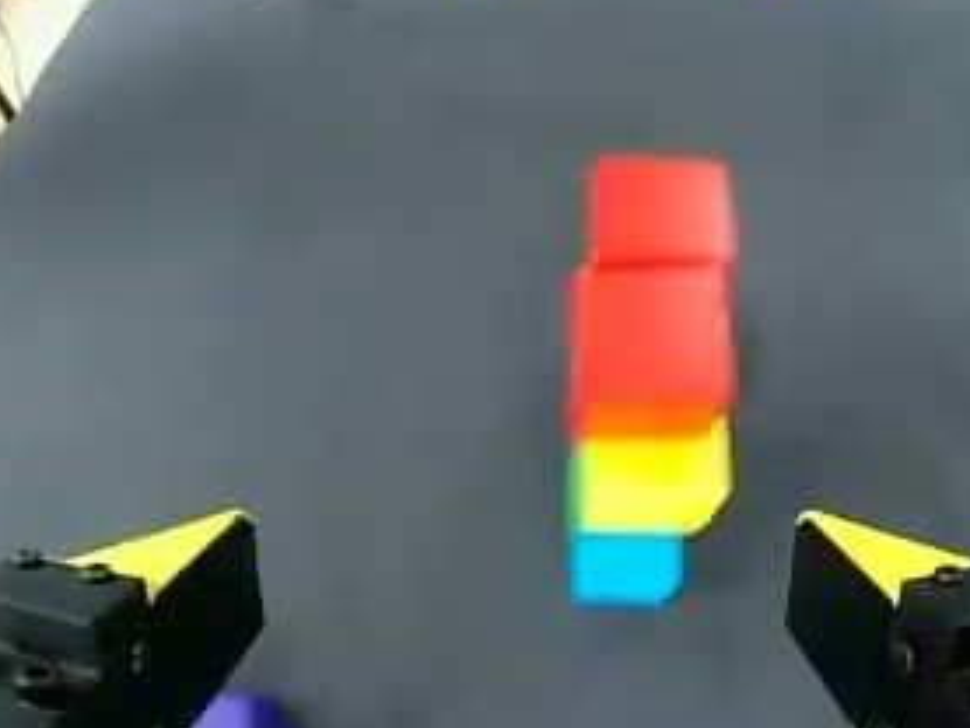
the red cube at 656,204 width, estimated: 3.2 centimeters
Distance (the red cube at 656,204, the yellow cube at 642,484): 6.2 centimeters
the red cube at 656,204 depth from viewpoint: 16.1 centimeters
